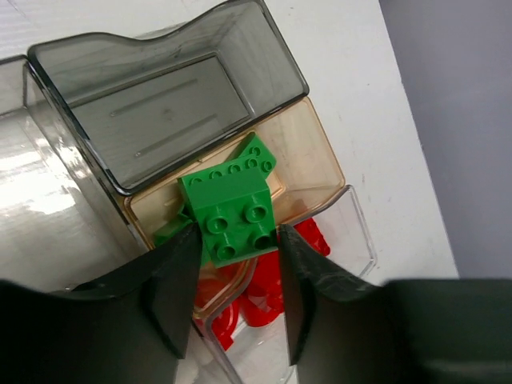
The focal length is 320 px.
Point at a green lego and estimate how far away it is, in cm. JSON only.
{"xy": [230, 206], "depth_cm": 14.0}
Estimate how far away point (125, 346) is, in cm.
6.2
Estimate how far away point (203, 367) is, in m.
0.241
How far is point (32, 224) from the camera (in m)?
0.186
